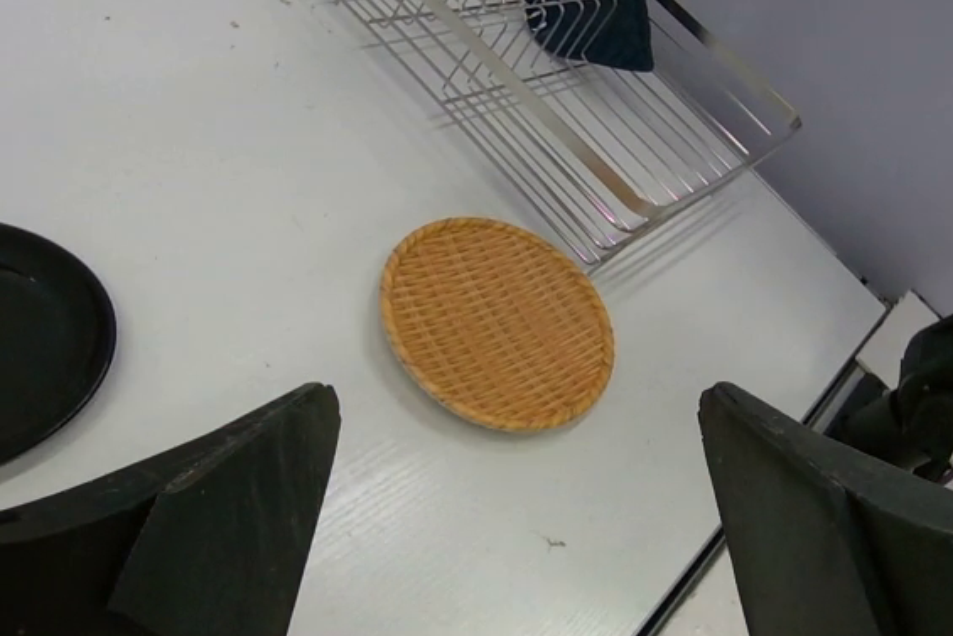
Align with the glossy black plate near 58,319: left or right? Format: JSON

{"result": "left"}

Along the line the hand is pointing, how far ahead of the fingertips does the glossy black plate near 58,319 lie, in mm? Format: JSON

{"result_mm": 137}

